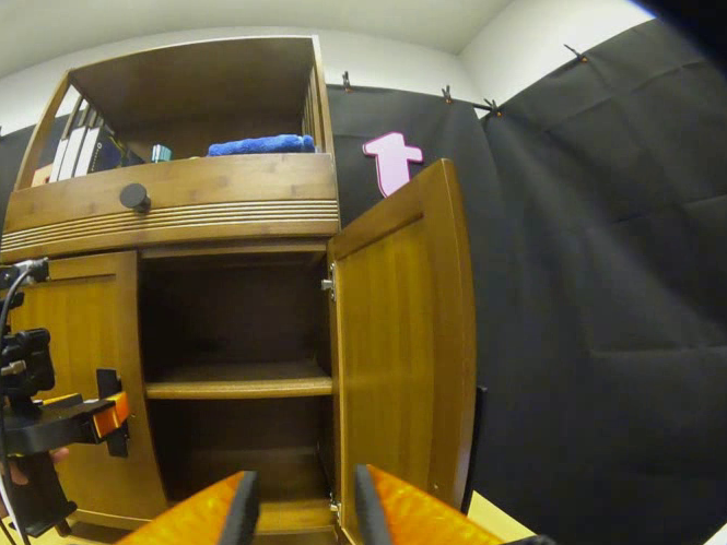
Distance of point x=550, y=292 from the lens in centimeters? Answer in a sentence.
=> The depth of point x=550, y=292 is 94.1 cm.
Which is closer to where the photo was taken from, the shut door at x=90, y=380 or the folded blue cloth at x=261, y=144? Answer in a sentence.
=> Depth-wise, of the shut door at x=90, y=380 and the folded blue cloth at x=261, y=144, the nearer is the shut door.
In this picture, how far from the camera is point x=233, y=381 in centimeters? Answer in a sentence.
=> Measured from the camera, point x=233, y=381 is 49.1 cm away.
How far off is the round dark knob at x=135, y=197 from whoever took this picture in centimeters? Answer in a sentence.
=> The camera is separated from the round dark knob at x=135, y=197 by 38.1 cm.
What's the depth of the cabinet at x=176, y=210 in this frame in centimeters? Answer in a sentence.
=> The depth of the cabinet at x=176, y=210 is 42.4 cm.
